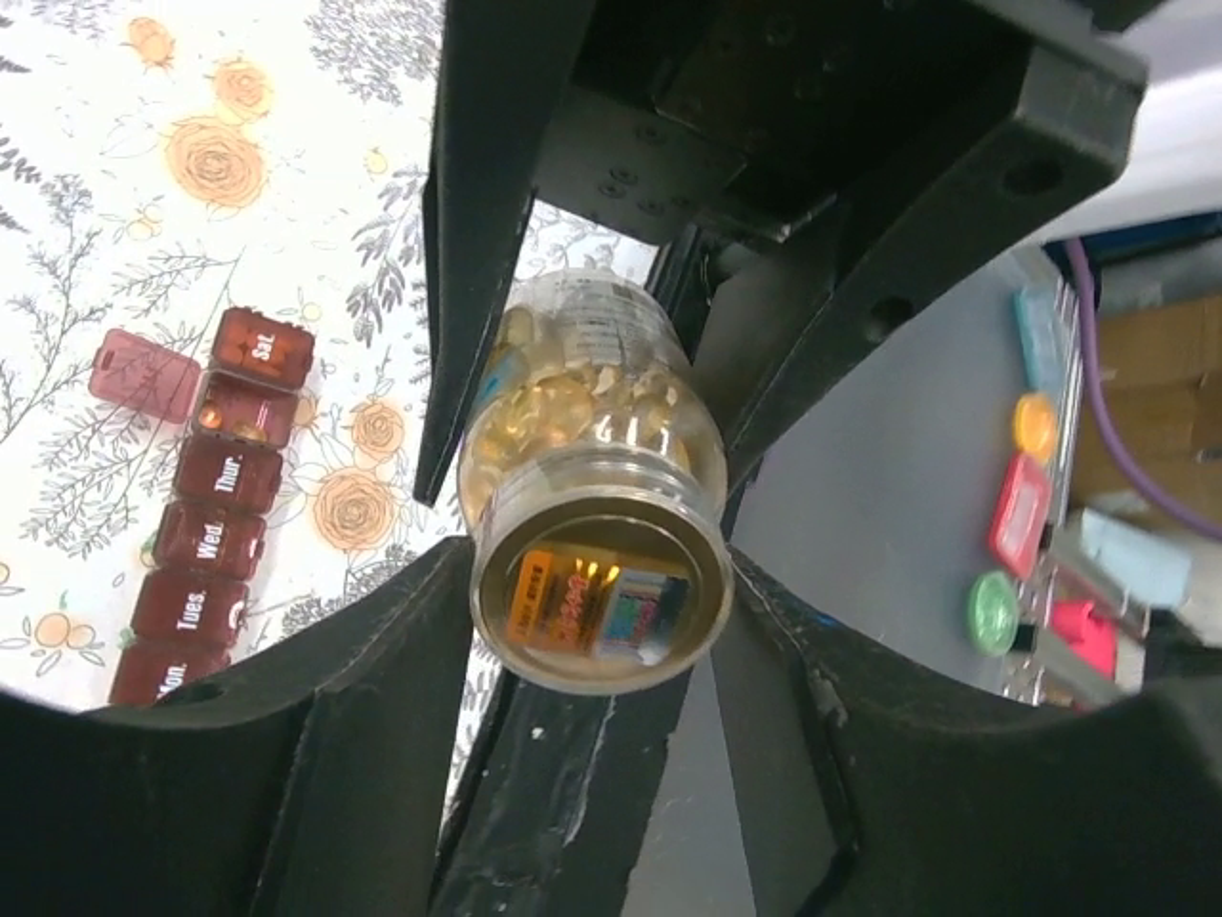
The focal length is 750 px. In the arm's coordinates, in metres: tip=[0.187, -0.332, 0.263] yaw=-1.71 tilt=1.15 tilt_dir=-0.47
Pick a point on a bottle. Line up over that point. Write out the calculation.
Bottle: at (592, 459)
Where the gripper would land: (285, 574)
Error right in the picture ≈ -0.023 m, ignoring height (the point only appears right of the landing spot because of the viewpoint)
Error up in the picture ≈ 0.012 m
Picture right, in the arm's axes = (cos(yaw), sin(yaw)) = (cos(-1.71), sin(-1.71)) = (-0.139, -0.990)
Picture up, in the arm's axes = (-sin(yaw), cos(yaw)) = (0.990, -0.139)
Move = error right * picture right + error up * picture up = -0.023 * (-0.139, -0.990) + 0.012 * (0.990, -0.139) = (0.015, 0.021) m
New position = tip + move = (0.187, -0.332) + (0.015, 0.021) = (0.202, -0.311) m
Distance to move = sqrt(0.015^2 + 0.021^2) = 0.026 m
Lined up already (within 0.02 m)? 0.026 >= 0.02, so no
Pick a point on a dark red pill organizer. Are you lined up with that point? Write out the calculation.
Dark red pill organizer: at (188, 619)
Where the gripper would land: (285, 574)
Error right in the picture ≈ -0.042 m
Error up in the picture ≈ -0.020 m
Picture right, in the arm's axes = (cos(yaw), sin(yaw)) = (cos(-1.71), sin(-1.71)) = (-0.139, -0.990)
Picture up, in the arm's axes = (-sin(yaw), cos(yaw)) = (0.990, -0.139)
Move = error right * picture right + error up * picture up = -0.042 * (-0.139, -0.990) + (-0.020) * (0.990, -0.139) = (-0.014, 0.044) m
New position = tip + move = (0.187, -0.332) + (-0.014, 0.044) = (0.173, -0.288) m
Distance to move = sqrt((-0.014)^2 + 0.044^2) = 0.046 m
Lined up (within 0.02 m)? 0.046 >= 0.02, so no
